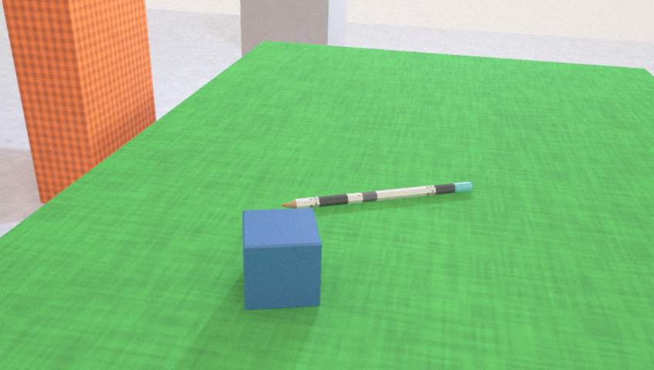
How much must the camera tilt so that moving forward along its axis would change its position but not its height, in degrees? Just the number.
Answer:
25
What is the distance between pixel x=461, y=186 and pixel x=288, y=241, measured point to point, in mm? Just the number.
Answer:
195
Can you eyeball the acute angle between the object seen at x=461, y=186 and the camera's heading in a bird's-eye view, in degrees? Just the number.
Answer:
73
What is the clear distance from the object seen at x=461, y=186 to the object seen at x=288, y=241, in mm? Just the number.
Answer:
72
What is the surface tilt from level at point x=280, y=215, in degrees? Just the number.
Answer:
0
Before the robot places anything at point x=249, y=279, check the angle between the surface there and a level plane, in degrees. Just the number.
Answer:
90
